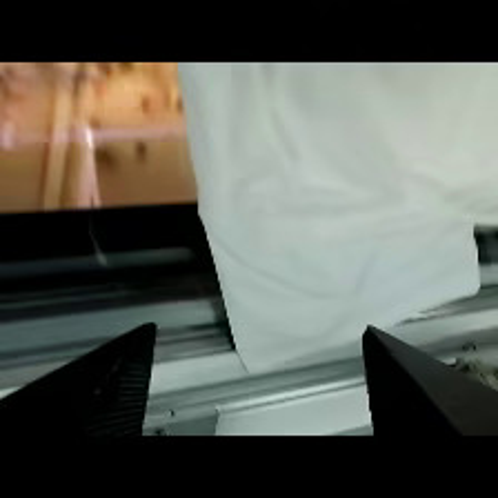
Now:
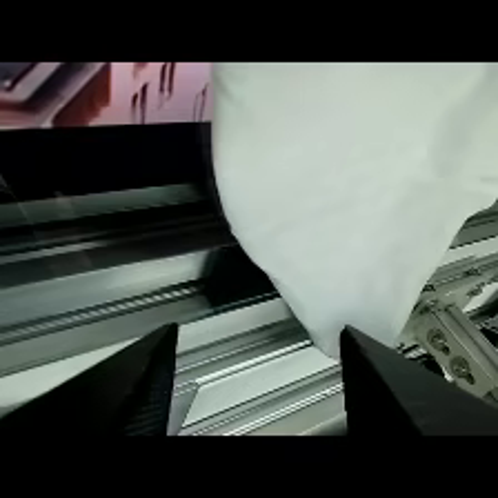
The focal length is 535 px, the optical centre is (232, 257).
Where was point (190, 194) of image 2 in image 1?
[189, 253]
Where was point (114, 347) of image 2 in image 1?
hidden
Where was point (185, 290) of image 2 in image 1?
[201, 334]
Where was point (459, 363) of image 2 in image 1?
out of view
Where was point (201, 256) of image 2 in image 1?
[209, 306]
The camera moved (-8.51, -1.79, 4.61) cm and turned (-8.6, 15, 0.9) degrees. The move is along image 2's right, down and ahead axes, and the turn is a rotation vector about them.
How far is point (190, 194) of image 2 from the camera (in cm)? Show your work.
Same point in image 1: (189, 253)
Lens distortion: small
With the camera's turn undone = (189, 253) rotated by (8.6, -15, -0.9) degrees = (39, 171)
Shift in x = 39 - 190 = -151 px
Pixels from centre = 39 - 232 = -193 px
Depth = (focal length * move right - pixels from centre * move ahead) / shift = (535 * (-8.51) - (-193) * 4.61) / (-151) = (-4552.85 - (-889.73)) / (-151) = -3663.12 / (-151) = 24.3 cm
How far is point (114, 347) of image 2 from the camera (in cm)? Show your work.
Same point in image 1: hidden, so can't triangulate
Estimated depth ≈ 28.9 cm
